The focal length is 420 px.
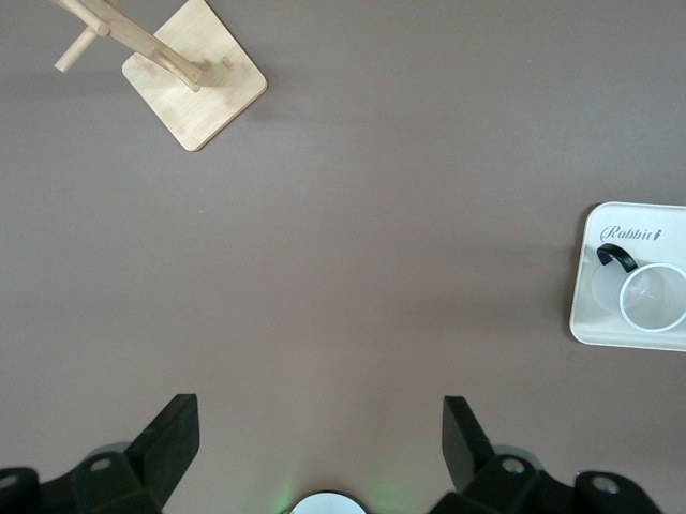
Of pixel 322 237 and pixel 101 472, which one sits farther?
pixel 322 237

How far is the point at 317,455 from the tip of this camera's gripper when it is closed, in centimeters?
61.5

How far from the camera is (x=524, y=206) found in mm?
624

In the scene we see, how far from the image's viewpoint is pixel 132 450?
0.116 meters

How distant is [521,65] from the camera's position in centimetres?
59.0

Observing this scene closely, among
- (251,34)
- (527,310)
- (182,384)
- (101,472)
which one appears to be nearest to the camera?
(101,472)

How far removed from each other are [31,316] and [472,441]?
0.814 meters

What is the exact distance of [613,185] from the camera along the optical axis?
611 mm

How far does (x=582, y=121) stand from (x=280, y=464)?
732mm

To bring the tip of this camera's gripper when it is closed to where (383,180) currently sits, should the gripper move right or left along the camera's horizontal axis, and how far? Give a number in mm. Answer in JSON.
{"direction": "right", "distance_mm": 66}

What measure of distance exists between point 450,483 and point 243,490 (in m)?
0.364

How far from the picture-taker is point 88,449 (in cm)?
73.6

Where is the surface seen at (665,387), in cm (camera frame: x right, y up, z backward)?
(51.1, -20.2, -66.0)

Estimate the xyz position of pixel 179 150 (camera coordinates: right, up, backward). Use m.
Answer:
(-0.257, 0.171, -0.638)

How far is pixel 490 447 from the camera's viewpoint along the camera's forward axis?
116 mm

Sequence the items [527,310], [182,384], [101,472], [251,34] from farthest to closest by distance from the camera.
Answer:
[182,384] → [527,310] → [251,34] → [101,472]

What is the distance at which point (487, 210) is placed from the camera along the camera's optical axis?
0.628 metres

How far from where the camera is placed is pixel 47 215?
2.185 ft

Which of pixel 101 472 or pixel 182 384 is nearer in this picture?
pixel 101 472

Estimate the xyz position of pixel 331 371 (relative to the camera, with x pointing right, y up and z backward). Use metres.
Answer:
(-0.024, -0.181, -0.685)

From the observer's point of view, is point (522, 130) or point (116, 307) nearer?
point (522, 130)

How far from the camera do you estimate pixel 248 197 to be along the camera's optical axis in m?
0.644

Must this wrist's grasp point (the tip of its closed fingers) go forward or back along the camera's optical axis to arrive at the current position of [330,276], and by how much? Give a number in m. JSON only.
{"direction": "forward", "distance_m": 0.495}

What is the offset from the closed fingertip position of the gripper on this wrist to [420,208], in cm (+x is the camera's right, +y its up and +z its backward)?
(12.3, 14.3, -46.9)

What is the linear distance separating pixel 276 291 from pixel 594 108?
1.797 feet

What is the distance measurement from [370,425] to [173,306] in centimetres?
38.4

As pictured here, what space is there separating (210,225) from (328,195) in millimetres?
193
